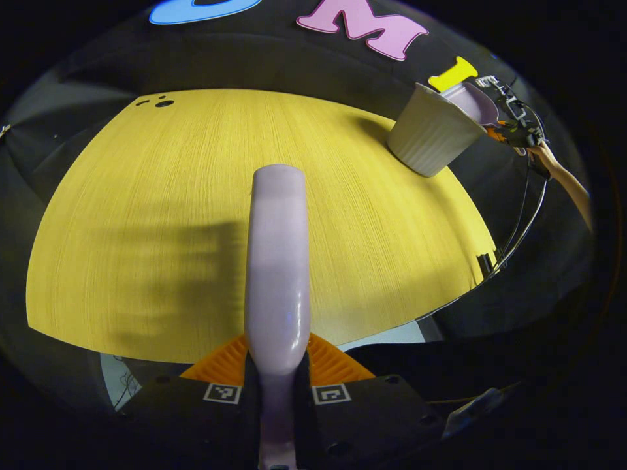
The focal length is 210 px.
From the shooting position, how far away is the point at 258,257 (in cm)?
9.9

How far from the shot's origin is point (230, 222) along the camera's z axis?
23.9cm

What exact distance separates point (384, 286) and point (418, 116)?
0.426 meters

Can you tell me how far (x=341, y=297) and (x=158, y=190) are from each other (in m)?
0.294

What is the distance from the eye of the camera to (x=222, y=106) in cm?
38.9

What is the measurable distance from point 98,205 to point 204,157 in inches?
7.56

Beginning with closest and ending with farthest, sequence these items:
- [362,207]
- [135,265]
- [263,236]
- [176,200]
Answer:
1. [263,236]
2. [135,265]
3. [176,200]
4. [362,207]

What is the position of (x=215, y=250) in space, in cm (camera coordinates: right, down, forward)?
(-10.9, 2.0, 21.6)

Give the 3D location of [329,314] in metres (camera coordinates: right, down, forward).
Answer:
(0.021, 0.103, 0.225)

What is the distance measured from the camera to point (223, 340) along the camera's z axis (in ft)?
0.557

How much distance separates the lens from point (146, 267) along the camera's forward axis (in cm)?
17.5

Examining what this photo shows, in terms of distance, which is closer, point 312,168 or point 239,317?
point 239,317

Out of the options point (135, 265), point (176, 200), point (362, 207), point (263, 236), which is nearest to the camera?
point (263, 236)

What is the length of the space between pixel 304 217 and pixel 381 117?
2.676 ft

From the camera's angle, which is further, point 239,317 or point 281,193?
point 239,317

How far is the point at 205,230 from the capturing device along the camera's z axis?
0.733ft

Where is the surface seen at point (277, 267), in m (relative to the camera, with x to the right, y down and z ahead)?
(-0.017, 0.018, 0.098)

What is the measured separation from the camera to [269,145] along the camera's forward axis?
0.344 m

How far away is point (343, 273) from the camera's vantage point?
0.852 ft

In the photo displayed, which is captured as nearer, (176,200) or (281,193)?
(281,193)

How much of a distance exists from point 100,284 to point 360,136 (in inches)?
24.36

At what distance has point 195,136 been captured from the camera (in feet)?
0.995

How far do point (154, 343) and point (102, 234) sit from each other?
17.4 centimetres
